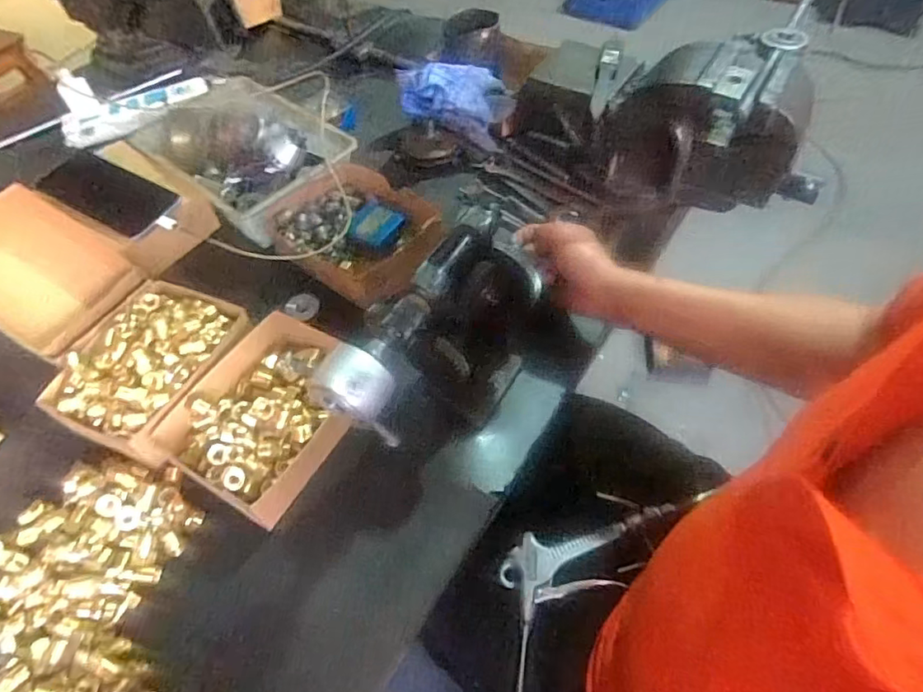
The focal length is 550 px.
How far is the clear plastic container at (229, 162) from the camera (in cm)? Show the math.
Endpoints: (135, 132), (273, 242)
True size ≈ 22.3 cm
Apparent size = √((273 − 135)² + (242 − 132)²) = 176 px
Distance = focal length × true size / apparent size = 550 × 22.3 / 176 = 69.7 cm
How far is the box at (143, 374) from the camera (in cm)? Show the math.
Endpoints: (189, 290), (94, 442)
True size ≈ 16.6 cm
Apparent size = √((189 − 94)² + (442 − 290)²) = 179 px
Distance = focal length × true size / apparent size = 550 × 16.6 / 179 = 51.0 cm
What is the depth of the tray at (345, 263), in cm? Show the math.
Endpoints: (291, 193), (412, 279)
True size ≈ 16.4 cm
Apparent size = √((412 − 291)² + (279 − 193)²) = 148 px
Distance = focal length × true size / apparent size = 550 × 16.4 / 148 = 60.9 cm
